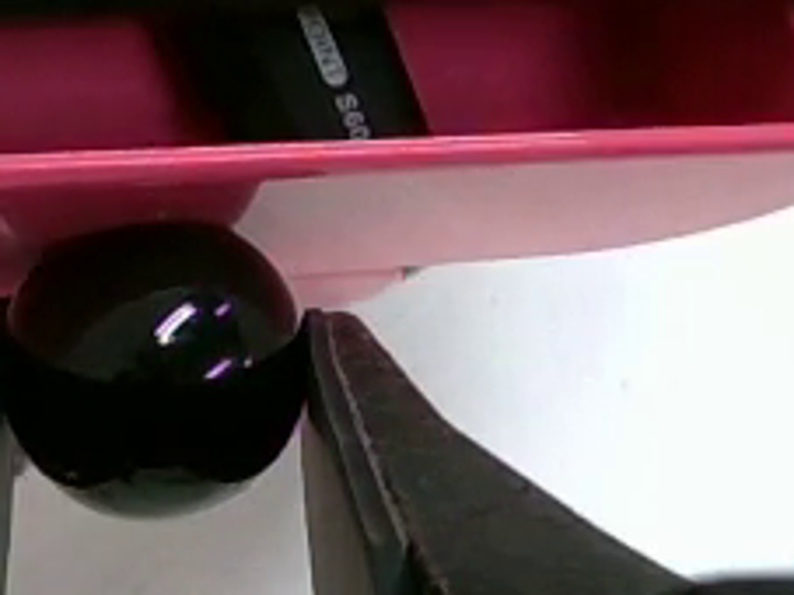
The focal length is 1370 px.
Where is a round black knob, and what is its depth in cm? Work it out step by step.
Pixel: (152, 351)
Endpoints: (152, 225), (152, 512)
Size in the image = 512 - 225 = 287 px
Real size ~ 2.8 cm
Distance = focal length * real size / size in the image = 1370 * 2.8 / 287 = 13.4 cm
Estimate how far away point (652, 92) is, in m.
0.162
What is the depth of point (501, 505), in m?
0.089
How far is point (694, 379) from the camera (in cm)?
33.9
